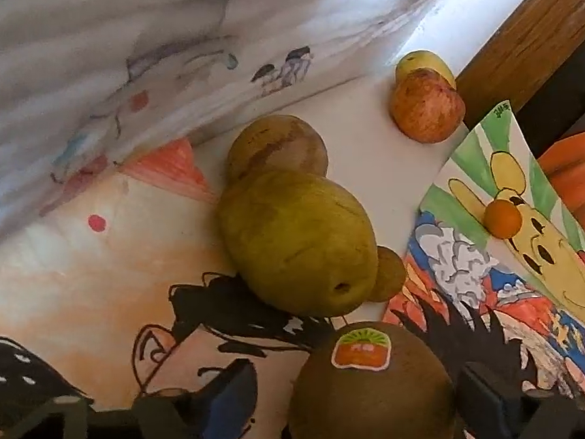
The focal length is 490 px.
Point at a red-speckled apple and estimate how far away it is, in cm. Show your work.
Position in the image: (427, 104)
Endpoints: (399, 79), (451, 135)
Size in the image = √((451 - 399)² + (135 - 79)²) = 76 px
Actual size ≈ 6.5 cm
Distance from the camera = focal length × actual size / size in the image = 490 × 6.5 / 76 = 41.9 cm
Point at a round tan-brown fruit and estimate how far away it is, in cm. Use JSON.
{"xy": [281, 143], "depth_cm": 21.1}
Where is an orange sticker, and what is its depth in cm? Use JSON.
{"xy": [362, 354], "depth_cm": 14.0}
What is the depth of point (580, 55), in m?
0.62
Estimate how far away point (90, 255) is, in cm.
14.8
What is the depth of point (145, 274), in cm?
16.4
